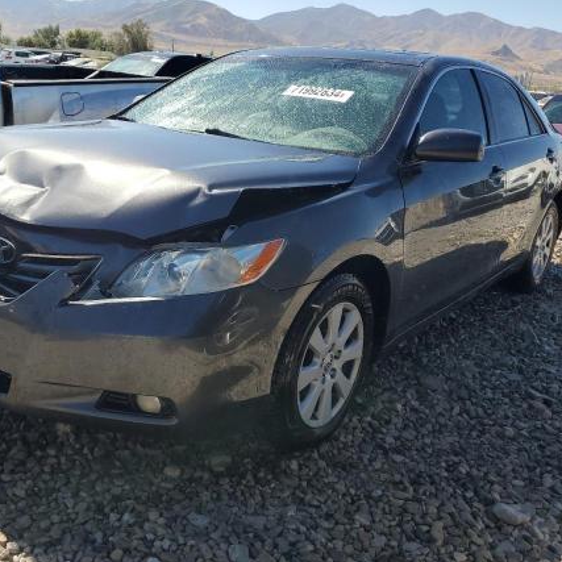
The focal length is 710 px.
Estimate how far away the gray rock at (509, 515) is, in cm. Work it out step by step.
Opposite edges: (491, 511), (531, 517)
Real size ≈ 14.7 cm
Size in the image = √((531 - 491)² + (517 - 511)²) = 40 px
Depth = focal length · real size / size in the image = 710 · 14.7 / 40 = 260.9 cm
